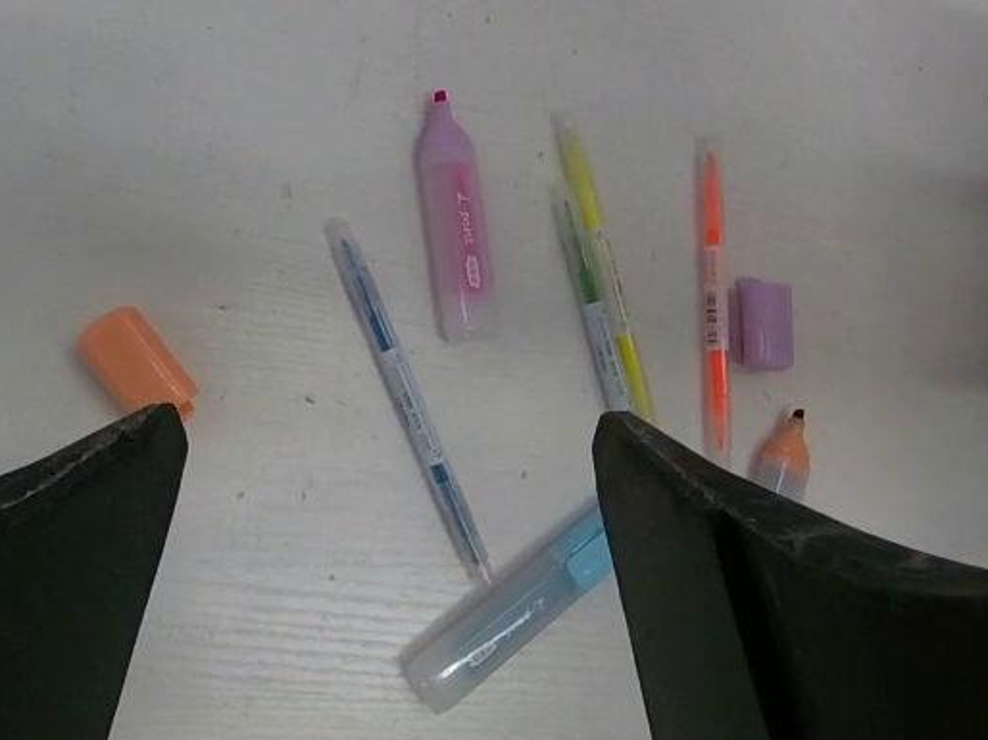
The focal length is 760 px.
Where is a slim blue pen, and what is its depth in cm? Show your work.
Position in the image: (356, 277)
Edges: (331, 219), (484, 582)
Size in the image = √((484 − 331)² + (582 − 219)²) = 394 px
Actual size ≈ 15.7 cm
Depth = focal length × actual size ÷ size in the image = 760 × 15.7 ÷ 394 = 30.3 cm
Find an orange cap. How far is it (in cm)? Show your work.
Position in the image: (122, 345)
Edges: (109, 393), (167, 349)
Size in the image = √((167 − 109)² + (393 − 349)²) = 73 px
Actual size ≈ 2.4 cm
Depth = focal length × actual size ÷ size in the image = 760 × 2.4 ÷ 73 = 25.0 cm
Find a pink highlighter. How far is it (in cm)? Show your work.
Position in the image: (458, 248)
Edges: (437, 93), (471, 339)
Size in the image = √((471 − 437)² + (339 − 93)²) = 248 px
Actual size ≈ 10.2 cm
Depth = focal length × actual size ÷ size in the image = 760 × 10.2 ÷ 248 = 31.3 cm
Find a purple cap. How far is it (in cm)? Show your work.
Position in the image: (762, 306)
Edges: (761, 281), (761, 370)
Size in the image = 370 − 281 = 89 px
Actual size ≈ 4.0 cm
Depth = focal length × actual size ÷ size in the image = 760 × 4.0 ÷ 89 = 34.2 cm
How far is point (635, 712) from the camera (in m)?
0.32
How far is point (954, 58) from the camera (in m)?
0.42
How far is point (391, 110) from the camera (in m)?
0.31
